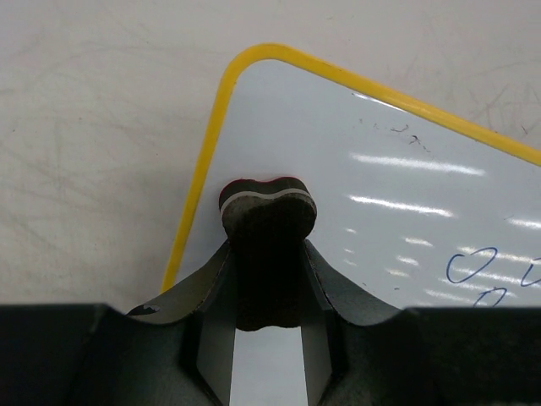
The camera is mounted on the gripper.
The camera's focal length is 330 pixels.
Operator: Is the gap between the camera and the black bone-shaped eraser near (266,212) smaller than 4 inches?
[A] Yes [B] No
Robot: B
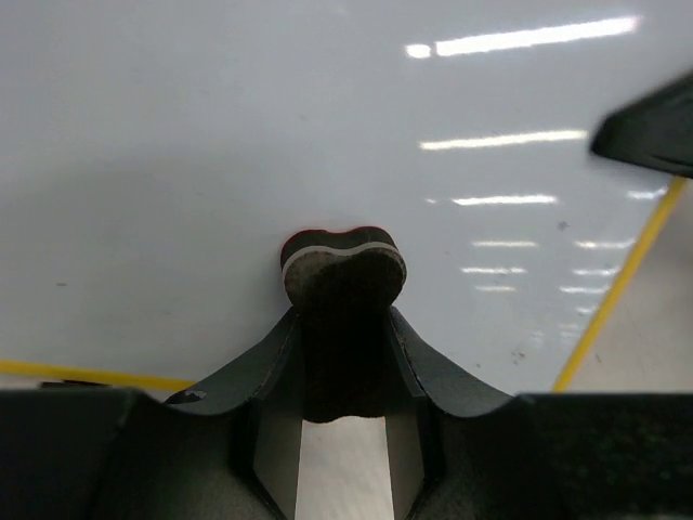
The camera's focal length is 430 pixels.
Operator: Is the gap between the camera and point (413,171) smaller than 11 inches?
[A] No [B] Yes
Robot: B
